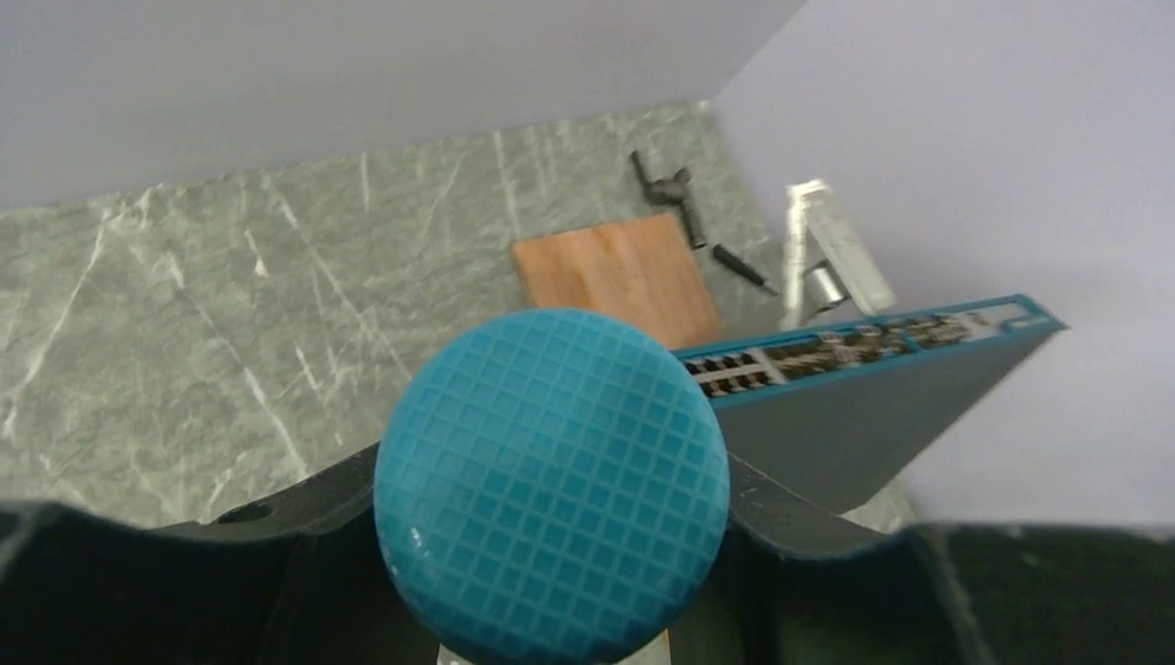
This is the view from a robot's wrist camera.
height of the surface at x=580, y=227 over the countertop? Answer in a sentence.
It's 0.0 inches up.
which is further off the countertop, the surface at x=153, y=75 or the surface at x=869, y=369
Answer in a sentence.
It's the surface at x=869, y=369.
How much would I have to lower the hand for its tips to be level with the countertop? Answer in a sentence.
The tips are 15.2 inches up.
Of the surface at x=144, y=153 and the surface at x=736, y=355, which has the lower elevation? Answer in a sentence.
The surface at x=144, y=153 is lower.
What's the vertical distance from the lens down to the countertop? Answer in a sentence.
The camera is at 20.4 inches.
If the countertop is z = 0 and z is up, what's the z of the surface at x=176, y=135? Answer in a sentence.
It's 2.2 inches up.
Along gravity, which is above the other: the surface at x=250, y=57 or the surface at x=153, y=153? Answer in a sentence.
It's the surface at x=250, y=57.
